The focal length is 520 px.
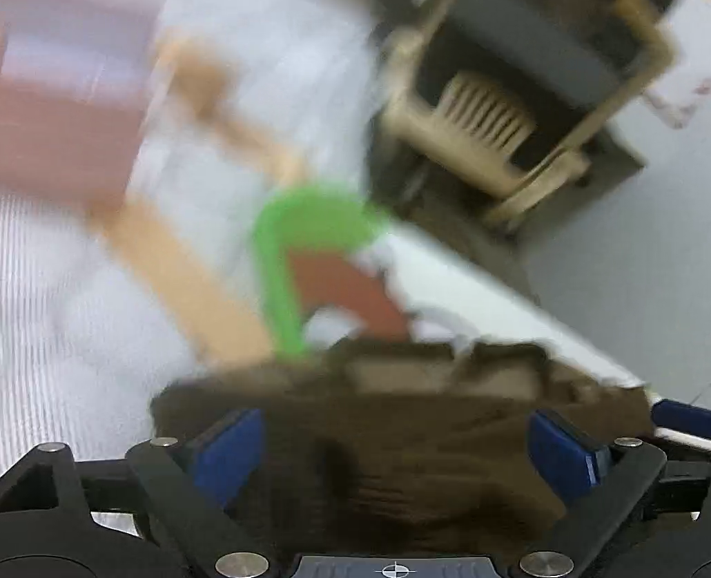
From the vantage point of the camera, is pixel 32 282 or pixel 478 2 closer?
pixel 32 282

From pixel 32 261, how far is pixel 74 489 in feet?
0.532

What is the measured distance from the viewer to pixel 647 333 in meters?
1.165

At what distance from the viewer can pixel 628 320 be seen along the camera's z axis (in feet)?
4.095

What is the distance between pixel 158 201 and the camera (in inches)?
10.59

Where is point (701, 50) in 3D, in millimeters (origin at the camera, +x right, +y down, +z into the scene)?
(1069, -757, 1218)

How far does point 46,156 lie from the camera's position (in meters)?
0.205

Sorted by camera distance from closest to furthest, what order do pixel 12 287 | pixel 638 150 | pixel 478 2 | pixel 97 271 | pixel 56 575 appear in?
pixel 56 575 < pixel 12 287 < pixel 97 271 < pixel 478 2 < pixel 638 150

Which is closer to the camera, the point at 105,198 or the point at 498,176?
the point at 105,198

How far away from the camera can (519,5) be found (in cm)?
83.8

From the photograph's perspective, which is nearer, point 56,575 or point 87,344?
point 56,575

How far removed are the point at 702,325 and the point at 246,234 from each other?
1.129 metres

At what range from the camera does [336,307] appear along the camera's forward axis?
0.847 ft

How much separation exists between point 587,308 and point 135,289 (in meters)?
1.447

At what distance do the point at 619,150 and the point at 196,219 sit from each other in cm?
165.1

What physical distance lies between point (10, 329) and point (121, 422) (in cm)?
6.0

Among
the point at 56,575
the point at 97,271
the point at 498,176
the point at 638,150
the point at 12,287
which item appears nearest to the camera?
the point at 56,575

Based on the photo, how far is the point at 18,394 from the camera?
0.511 feet

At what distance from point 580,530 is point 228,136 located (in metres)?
0.353

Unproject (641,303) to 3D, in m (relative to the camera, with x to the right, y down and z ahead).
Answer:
(0.761, 0.039, 1.225)

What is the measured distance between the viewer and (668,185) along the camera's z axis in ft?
4.168

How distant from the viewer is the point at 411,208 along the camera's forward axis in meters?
1.347

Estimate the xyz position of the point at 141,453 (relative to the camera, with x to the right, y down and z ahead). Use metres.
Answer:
(-0.044, 0.033, 0.094)
